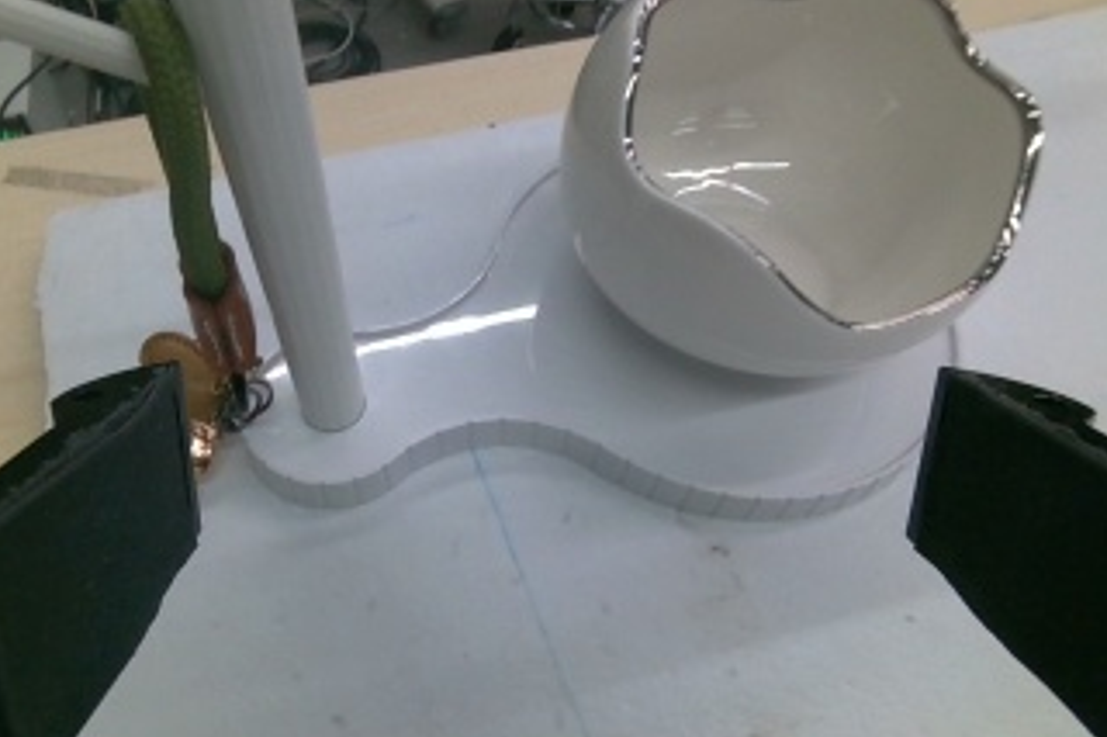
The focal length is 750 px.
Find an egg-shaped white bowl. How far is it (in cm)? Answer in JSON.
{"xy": [804, 140], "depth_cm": 26.8}
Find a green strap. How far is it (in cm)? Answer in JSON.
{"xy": [150, 19], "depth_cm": 12.7}
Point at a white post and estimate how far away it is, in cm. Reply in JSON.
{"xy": [295, 268], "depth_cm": 17.7}
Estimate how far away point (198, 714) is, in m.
0.20
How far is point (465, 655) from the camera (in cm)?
21.1
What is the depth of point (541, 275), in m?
0.28
